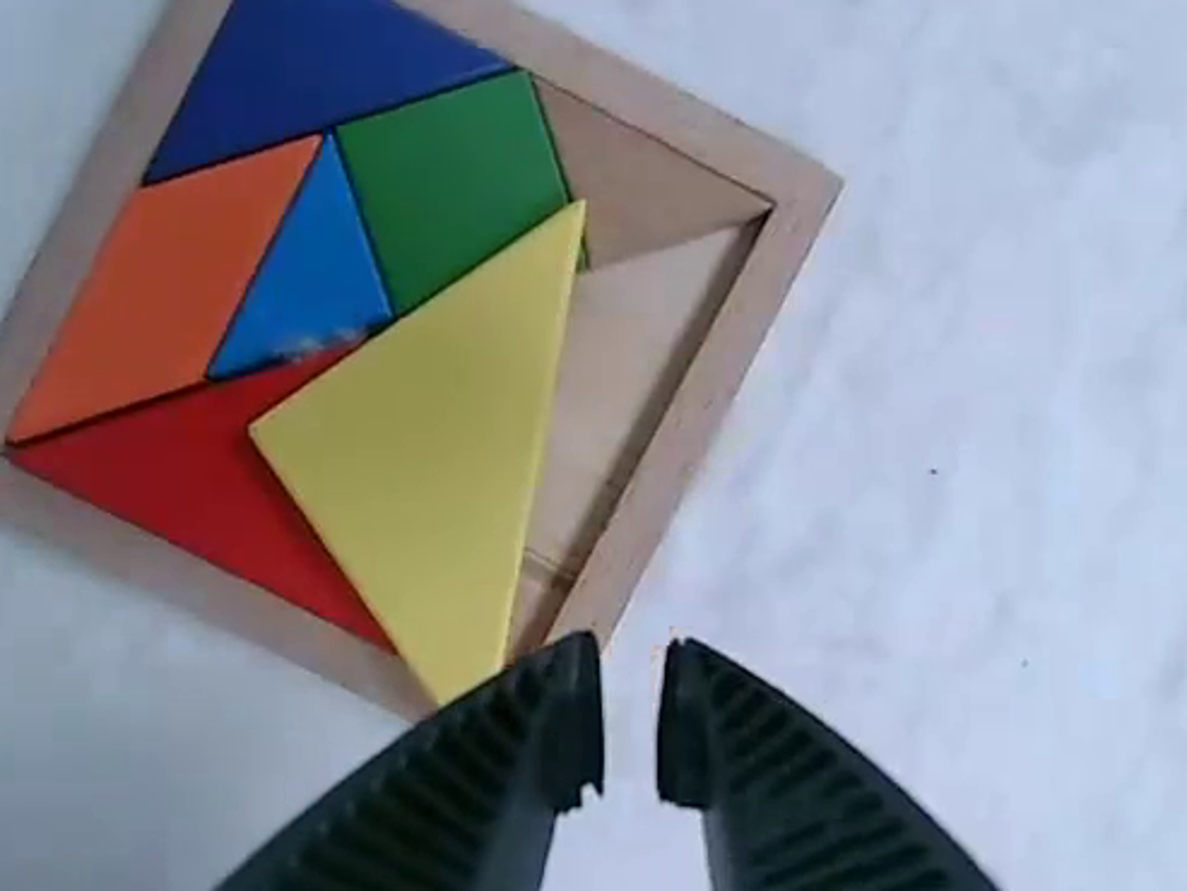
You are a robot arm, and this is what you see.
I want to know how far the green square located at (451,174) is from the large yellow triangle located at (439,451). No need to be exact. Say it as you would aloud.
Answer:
Five centimetres.
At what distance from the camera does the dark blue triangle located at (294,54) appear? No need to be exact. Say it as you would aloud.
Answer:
Nineteen centimetres.
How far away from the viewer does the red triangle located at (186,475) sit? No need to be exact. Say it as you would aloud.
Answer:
Nineteen centimetres.
